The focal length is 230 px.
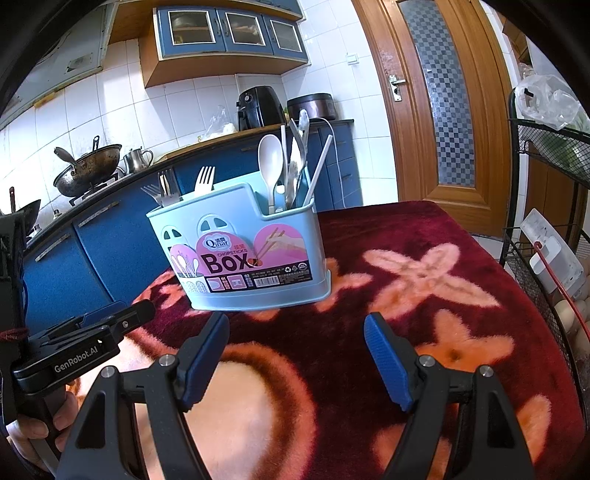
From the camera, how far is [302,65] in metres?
1.268

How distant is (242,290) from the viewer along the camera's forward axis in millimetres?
247

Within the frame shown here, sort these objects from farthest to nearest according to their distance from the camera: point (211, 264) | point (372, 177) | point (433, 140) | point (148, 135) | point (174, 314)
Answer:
point (372, 177) → point (433, 140) → point (148, 135) → point (174, 314) → point (211, 264)

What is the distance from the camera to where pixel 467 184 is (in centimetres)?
104.9

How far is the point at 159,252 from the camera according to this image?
658 millimetres

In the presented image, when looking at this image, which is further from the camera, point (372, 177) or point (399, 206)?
point (372, 177)

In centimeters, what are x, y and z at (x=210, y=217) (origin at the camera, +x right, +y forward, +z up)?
(-8.2, 20.6, 3.8)

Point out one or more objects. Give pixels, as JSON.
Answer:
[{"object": "black wire rack", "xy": [536, 302]}]

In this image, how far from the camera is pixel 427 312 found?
0.180m

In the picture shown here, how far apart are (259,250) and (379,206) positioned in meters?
0.323

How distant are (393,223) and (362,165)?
1.322m

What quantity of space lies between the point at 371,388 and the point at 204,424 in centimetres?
12.9

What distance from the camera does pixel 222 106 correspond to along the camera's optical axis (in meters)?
1.165

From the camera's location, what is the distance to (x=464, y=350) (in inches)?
5.02

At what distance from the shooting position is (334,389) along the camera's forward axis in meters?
0.141

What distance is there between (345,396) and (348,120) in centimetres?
157.1

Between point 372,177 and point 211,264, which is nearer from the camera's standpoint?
point 211,264

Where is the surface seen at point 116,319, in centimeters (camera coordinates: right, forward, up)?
(-13.2, 12.3, -4.6)
